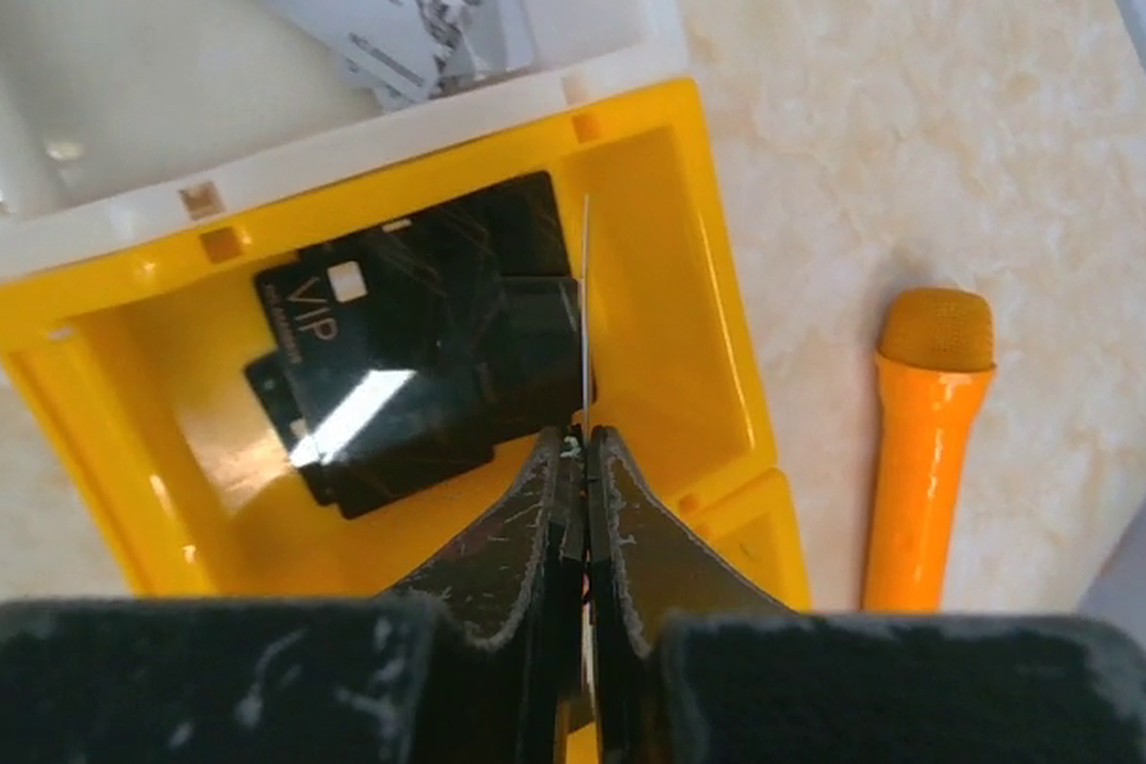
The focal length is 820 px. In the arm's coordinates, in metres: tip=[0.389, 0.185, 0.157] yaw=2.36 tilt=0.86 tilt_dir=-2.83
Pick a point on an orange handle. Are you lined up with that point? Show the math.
Orange handle: at (928, 397)
Where the gripper would land if it went straight down: (400, 346)
Error right in the picture ≈ 0.211 m
Error up in the picture ≈ -0.031 m
Picture right, in the arm's axes = (cos(yaw), sin(yaw)) = (cos(2.36), sin(2.36)) = (-0.710, 0.704)
Picture up, in the arm's axes = (-sin(yaw), cos(yaw)) = (-0.704, -0.710)
Move = error right × picture right + error up × picture up = 0.211 × (-0.710, 0.704) + (-0.031) × (-0.704, -0.710) = (-0.128, 0.171) m
Goal = tip + move = (0.389, 0.185) + (-0.128, 0.171) = (0.261, 0.356) m
Distance to move = √((-0.128)² + 0.171²) = 0.214 m
Lined up (within 0.02 m)? 0.214 ≥ 0.02, so no
